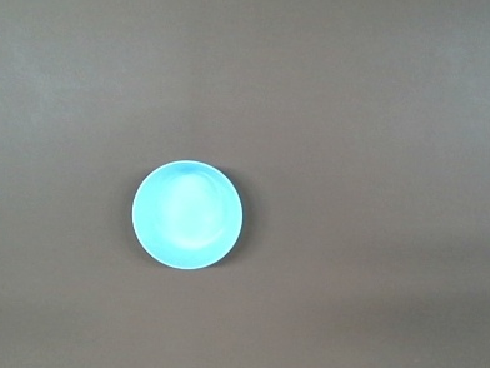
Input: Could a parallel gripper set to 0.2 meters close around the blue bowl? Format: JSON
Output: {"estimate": true}
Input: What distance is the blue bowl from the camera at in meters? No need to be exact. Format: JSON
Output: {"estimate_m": 0.56}
